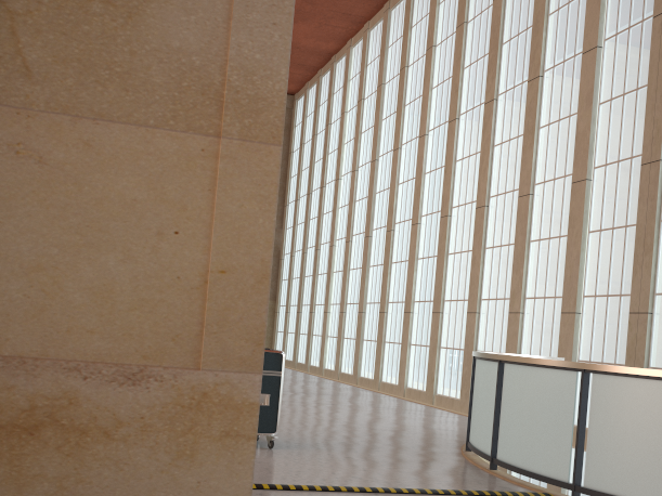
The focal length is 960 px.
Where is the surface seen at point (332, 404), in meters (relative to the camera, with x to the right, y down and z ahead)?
(0.03, 4.14, 25.24)

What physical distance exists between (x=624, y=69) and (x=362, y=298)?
71.9 feet

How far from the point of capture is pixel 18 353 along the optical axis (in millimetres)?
8187

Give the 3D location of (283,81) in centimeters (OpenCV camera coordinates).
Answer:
(-42, -149, 887)

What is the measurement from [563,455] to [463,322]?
66.2 feet

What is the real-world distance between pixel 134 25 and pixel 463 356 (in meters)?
24.7

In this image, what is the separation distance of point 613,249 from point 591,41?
5.91 meters

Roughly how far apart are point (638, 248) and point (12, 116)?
1682cm

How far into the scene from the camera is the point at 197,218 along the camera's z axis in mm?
8629

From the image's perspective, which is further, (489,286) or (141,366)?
(489,286)

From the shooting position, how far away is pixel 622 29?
953 inches

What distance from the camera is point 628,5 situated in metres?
24.1

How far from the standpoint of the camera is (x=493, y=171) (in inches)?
1227

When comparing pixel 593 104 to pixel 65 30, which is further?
pixel 593 104

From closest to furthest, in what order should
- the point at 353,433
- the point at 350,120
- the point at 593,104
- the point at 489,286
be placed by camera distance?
the point at 353,433 → the point at 593,104 → the point at 489,286 → the point at 350,120

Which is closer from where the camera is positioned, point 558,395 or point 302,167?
point 558,395

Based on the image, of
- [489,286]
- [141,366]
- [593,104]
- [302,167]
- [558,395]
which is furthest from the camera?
[302,167]

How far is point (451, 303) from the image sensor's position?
33.5 meters

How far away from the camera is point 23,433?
812 cm

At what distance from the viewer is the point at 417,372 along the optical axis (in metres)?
36.0

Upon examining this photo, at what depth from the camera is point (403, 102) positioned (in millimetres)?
41145

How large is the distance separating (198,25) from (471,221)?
2449 cm

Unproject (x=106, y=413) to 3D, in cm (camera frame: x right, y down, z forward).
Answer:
(-191, 142, 830)
